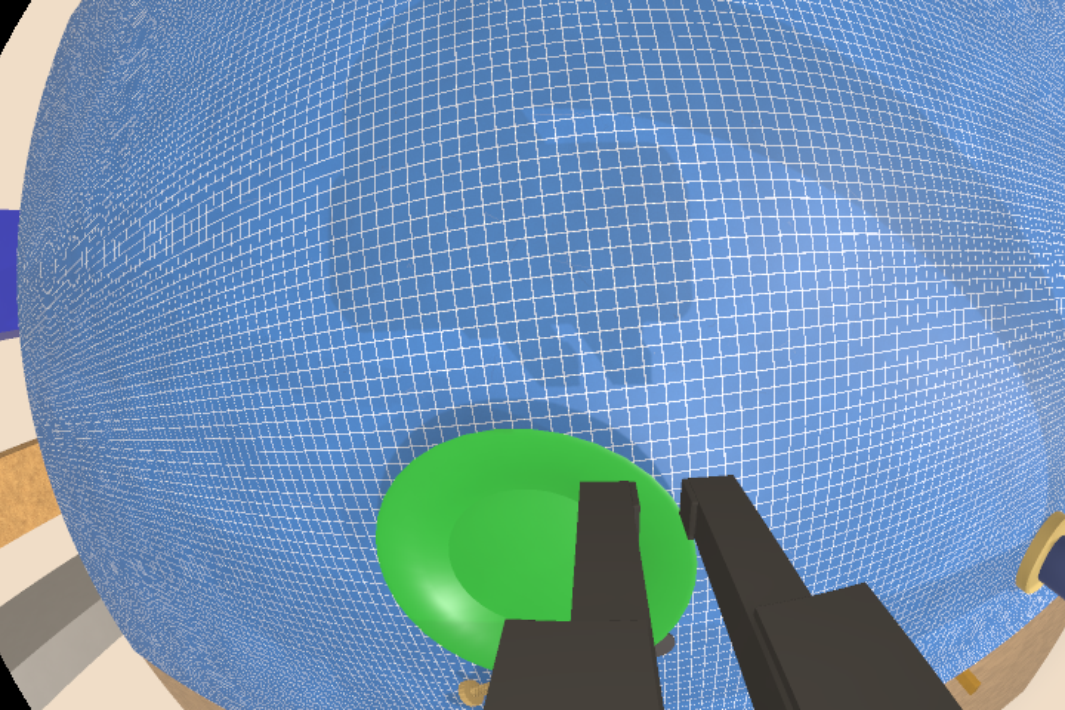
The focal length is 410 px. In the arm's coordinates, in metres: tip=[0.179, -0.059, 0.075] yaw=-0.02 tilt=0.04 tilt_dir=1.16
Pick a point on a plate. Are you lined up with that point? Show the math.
Plate: pixel (514, 536)
Going straight down, the gripper lands at: (635, 429)
Offset right in the image ≈ -0.057 m
Offset up in the image ≈ -0.052 m
Image right, in the arm's axes = (cos(yaw), sin(yaw)) = (cos(-0.02), sin(-0.02)) = (1.000, -0.020)
Image up, in the arm's axes = (-sin(yaw), cos(yaw)) = (0.020, 1.000)
Move = offset right × image right + offset up × image up = -0.057 × (1.000, -0.020) + (-0.052) × (0.020, 1.000) = (-0.058, -0.051) m
Target = tip + move = (0.179, -0.059) + (-0.058, -0.051) = (0.121, -0.110) m
Distance to move = √((-0.058)² + (-0.051)²) = 0.077 m
Lined up (within 0.02 m)? 0.077 ≥ 0.02, so no
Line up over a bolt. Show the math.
Bolt: pixel (472, 692)
Going straight down, the gripper lands at: (635, 429)
Offset right in the image ≈ -0.097 m
Offset up in the image ≈ -0.179 m
Image right, in the arm's axes = (cos(yaw), sin(yaw)) = (cos(-0.02), sin(-0.02)) = (1.000, -0.020)
Image up, in the arm's axes = (-sin(yaw), cos(yaw)) = (0.020, 1.000)
Move = offset right × image right + offset up × image up = -0.097 × (1.000, -0.020) + (-0.179) × (0.020, 1.000) = (-0.101, -0.177) m
Target = tip + move = (0.179, -0.059) + (-0.101, -0.177) = (0.078, -0.236) m
Distance to move = √((-0.101)² + (-0.177)²) = 0.204 m
Lined up before moving (within 0.02 m)? 0.204 ≥ 0.02, so no
